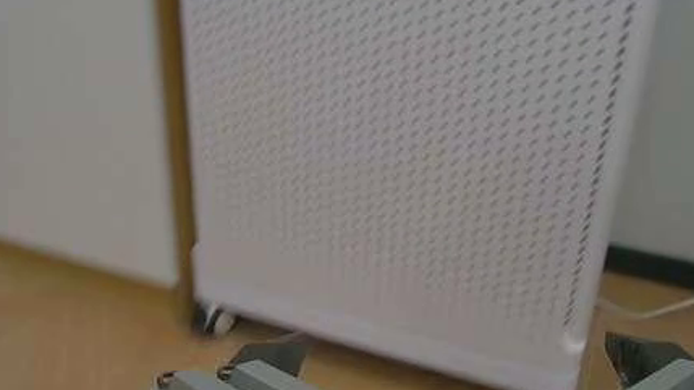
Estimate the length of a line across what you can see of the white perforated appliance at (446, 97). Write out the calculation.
Real span ≈ 50.0 cm
Endpoints: (190, 97), (636, 97)
Span in pixels = 636 - 190 = 446 px
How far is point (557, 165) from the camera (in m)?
0.645
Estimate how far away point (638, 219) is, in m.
1.088
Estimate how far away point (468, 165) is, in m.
0.677
